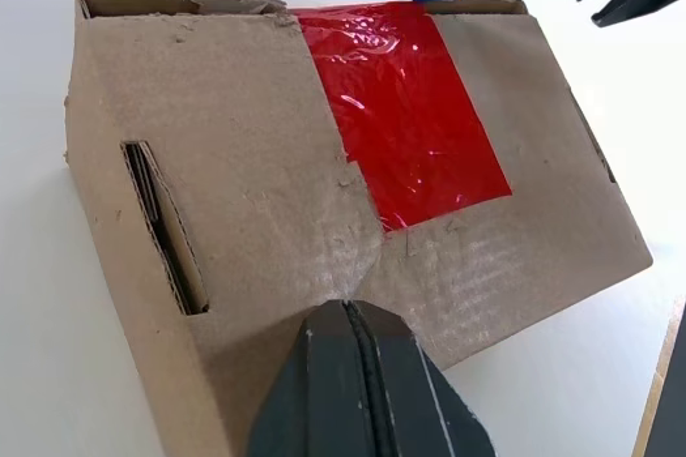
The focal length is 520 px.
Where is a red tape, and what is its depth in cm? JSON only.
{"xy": [404, 102], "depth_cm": 12.5}
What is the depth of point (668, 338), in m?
0.24
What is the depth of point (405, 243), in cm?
11.4
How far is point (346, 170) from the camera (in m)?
0.11
